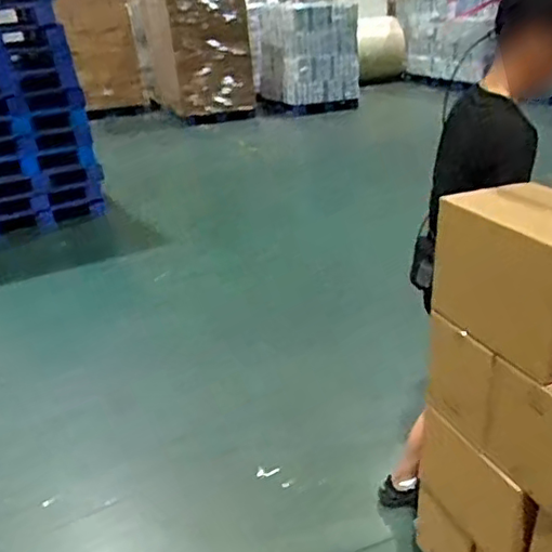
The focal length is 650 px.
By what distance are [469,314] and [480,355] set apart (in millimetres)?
95

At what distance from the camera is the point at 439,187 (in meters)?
2.132

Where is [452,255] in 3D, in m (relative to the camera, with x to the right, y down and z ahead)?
(0.401, -0.035, 1.477)

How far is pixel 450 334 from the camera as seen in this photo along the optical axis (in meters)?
1.505

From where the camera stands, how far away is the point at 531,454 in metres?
1.274

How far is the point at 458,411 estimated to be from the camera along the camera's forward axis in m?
1.521

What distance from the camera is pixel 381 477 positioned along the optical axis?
2333 mm

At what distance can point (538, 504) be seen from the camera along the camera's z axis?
1.283 m

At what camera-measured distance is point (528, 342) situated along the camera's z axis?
125.9cm

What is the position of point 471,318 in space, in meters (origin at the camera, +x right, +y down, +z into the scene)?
(0.437, 0.101, 1.428)

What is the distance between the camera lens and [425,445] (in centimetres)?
168.2

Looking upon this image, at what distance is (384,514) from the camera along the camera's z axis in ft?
7.214

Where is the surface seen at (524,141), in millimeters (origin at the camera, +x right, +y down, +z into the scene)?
(658, -335, 1784)
